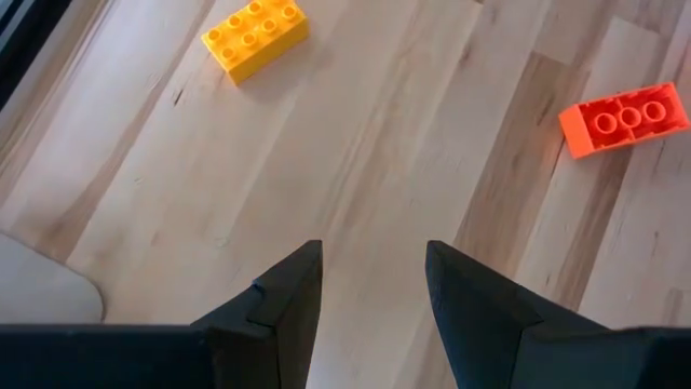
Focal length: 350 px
* **the spot at pixel (584,299) depth estimate:** 22 cm
* **range the yellow block at (256,37) to the orange-red block at (625,117):** 24 cm
* **the yellow block at (256,37) z-depth:** 23 cm
* **the orange-red block at (625,117) z-depth:** 22 cm
